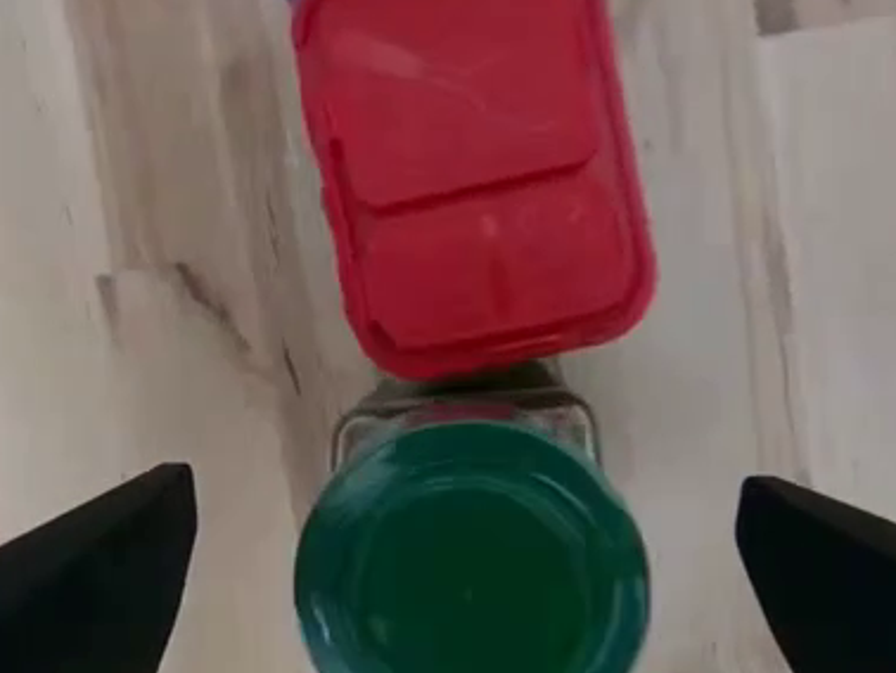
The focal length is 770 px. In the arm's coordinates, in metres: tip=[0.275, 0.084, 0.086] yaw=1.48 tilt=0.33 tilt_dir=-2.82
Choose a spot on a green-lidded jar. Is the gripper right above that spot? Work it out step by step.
Green-lidded jar: pixel (472, 586)
Where the gripper would land: (472, 506)
Offset right in the picture ≈ 0.001 m
Offset up in the picture ≈ -0.006 m
Picture right, in the arm's axes = (cos(yaw), sin(yaw)) = (cos(1.48), sin(1.48)) = (0.091, 0.996)
Picture up, in the arm's axes = (-sin(yaw), cos(yaw)) = (-0.996, 0.091)
Move = offset right * picture right + offset up * picture up = 0.001 * (0.091, 0.996) + (-0.006) * (-0.996, 0.091) = (0.006, 0.000) m
New position = tip + move = (0.275, 0.084) + (0.006, 0.000) = (0.281, 0.084) m
Length of the move = sqrt(0.006^2 + 0.000^2) = 0.006 m
Lined up (within 0.02 m)? 0.006 < 0.02, so yes
